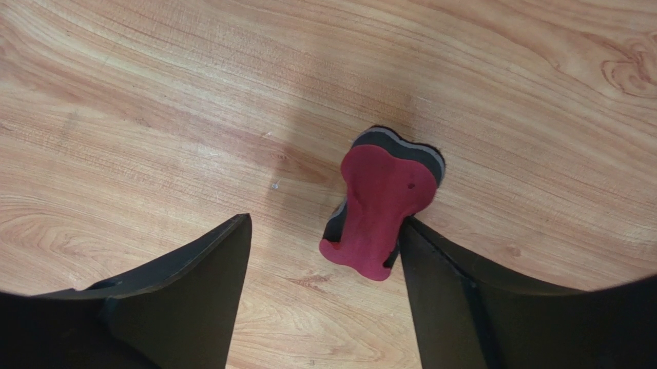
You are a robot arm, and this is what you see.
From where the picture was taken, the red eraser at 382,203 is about 13.4 cm away.
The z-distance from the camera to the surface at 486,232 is 17.6 cm.
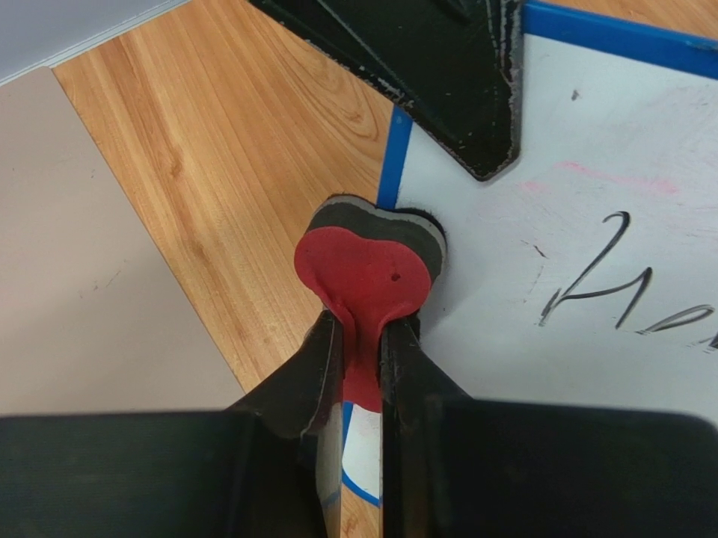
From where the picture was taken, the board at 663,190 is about 11.1 cm away.
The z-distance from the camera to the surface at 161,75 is 31.8 cm.
